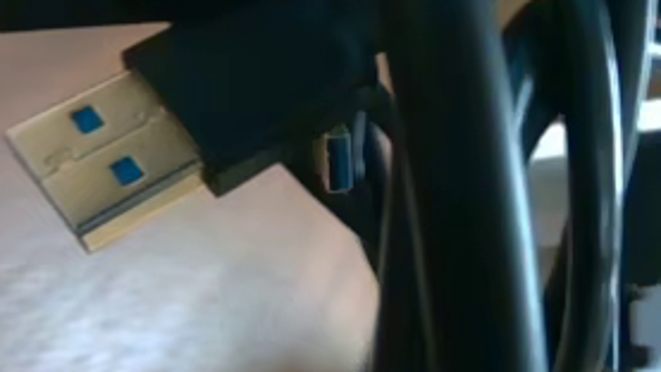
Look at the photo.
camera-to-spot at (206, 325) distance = 37.5 centimetres
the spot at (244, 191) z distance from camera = 42.7 centimetres
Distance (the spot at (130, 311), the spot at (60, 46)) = 11.4 centimetres
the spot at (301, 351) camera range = 43.3 centimetres
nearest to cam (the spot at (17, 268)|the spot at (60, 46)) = the spot at (17, 268)
